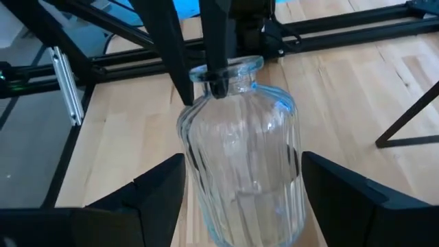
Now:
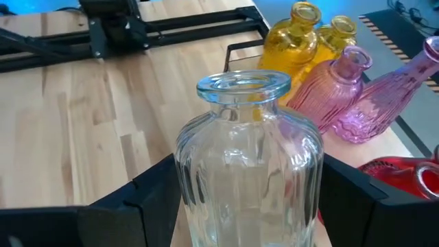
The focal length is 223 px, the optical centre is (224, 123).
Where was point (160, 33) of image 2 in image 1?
[298, 37]
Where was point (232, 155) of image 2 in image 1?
moved
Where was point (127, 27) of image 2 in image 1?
[262, 30]
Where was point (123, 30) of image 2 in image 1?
[259, 33]
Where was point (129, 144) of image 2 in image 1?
hidden
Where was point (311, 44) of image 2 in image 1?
out of view
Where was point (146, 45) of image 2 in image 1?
[281, 52]
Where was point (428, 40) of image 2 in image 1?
out of view
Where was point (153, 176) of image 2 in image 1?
on the gripper
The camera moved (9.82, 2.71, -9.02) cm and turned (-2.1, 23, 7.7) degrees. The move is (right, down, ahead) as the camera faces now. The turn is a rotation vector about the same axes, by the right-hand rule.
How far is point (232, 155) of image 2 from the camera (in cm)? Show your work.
In image 1: it moved, so can't triangulate
Depth ≈ 7.0 cm
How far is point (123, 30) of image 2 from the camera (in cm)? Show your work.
In image 1: (259, 33)
Lens distortion: small
Without the rotation = (259, 33) rotated by (2.1, -23, -7.7) degrees = (154, 23)
Disparity in x = 154 − 123 = 31 px
Pixels from centre = 154 − 224 = -70 px
Depth = (focal length × move right − pixels from centre × move ahead) ÷ disparity = (223 × 9.82 − (-70) × (-9.02)) ÷ 31 = (2189.86 − 631.4) ÷ 31 = 1558.46 ÷ 31 = 50.3 cm
